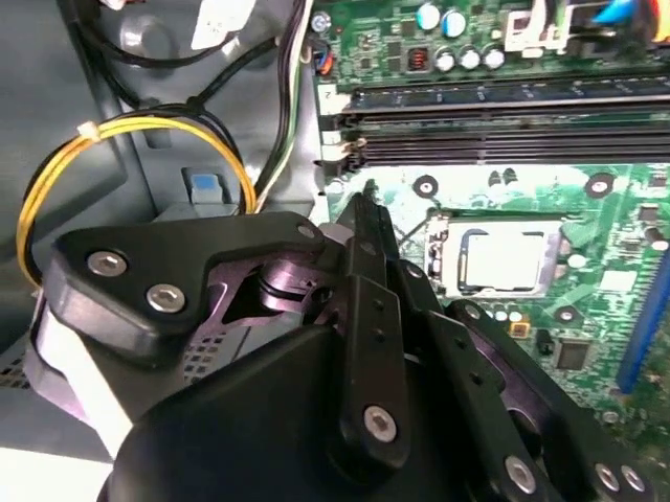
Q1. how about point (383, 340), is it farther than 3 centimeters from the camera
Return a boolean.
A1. true

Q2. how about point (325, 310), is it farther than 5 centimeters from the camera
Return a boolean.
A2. true

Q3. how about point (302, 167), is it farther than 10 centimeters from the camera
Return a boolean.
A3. true

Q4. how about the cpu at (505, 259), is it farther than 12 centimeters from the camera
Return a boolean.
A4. true

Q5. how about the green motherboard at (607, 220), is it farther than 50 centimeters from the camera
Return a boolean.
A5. false

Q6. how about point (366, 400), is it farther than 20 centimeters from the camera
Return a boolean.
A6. false

